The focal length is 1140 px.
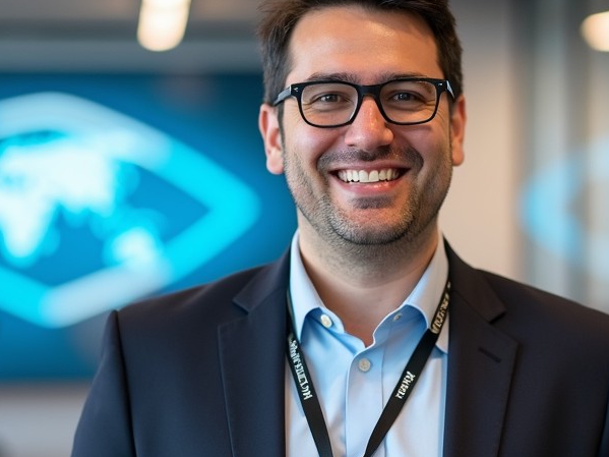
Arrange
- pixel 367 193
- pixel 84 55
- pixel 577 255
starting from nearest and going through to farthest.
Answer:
pixel 367 193, pixel 577 255, pixel 84 55

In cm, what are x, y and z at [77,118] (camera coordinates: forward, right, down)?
(1276, -248, -120)

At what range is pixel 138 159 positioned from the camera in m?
12.9

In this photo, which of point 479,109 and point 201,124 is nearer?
point 479,109

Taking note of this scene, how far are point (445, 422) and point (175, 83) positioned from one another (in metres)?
11.9

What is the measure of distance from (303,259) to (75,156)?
11.4 m

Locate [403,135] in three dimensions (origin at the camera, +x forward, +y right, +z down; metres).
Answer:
(1.53, 0.13, -0.12)

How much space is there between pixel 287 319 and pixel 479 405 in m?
0.30

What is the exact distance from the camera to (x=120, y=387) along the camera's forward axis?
1.53m

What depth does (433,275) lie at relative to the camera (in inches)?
63.3

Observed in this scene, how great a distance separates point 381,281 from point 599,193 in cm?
512

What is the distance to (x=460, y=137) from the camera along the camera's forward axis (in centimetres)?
172

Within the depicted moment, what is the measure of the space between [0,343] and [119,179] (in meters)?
2.21

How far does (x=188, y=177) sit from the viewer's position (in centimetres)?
1300

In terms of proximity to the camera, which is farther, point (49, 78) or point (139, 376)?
point (49, 78)

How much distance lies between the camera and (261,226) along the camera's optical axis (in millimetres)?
13203

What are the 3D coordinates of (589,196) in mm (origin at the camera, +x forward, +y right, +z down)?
(6626, 1671, -187)

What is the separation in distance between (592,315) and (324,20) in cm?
55

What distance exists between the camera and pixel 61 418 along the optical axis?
420 inches

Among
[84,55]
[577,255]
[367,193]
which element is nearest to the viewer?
[367,193]

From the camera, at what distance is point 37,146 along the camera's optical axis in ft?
41.5

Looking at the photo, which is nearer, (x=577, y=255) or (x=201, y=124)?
(x=577, y=255)

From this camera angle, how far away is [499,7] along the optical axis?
25.4 feet
